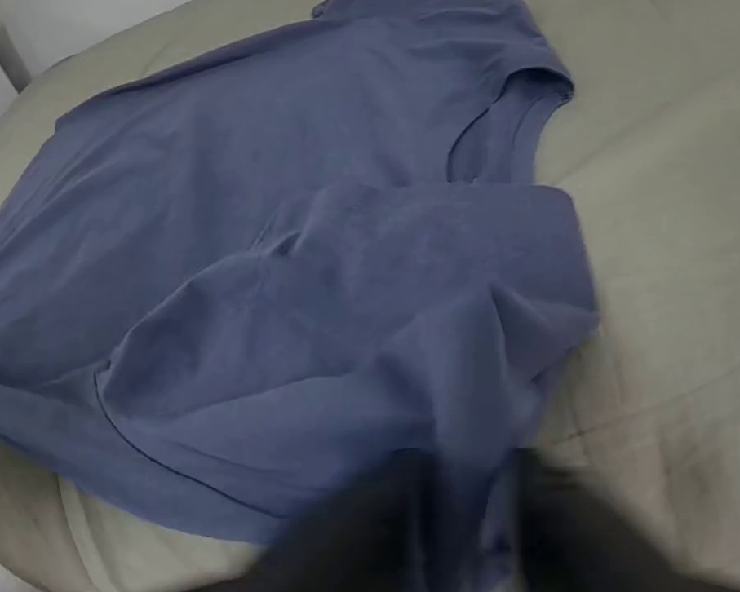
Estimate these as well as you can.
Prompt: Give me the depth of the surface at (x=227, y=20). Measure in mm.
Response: 614 millimeters.

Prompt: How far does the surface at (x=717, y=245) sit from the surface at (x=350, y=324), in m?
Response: 0.17 meters.

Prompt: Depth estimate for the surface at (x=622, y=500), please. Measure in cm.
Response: 13 centimeters.

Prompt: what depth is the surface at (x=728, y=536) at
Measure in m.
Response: 0.11 meters.

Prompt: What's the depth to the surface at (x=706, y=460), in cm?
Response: 13 centimeters.

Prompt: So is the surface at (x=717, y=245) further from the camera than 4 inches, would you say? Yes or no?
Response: Yes.

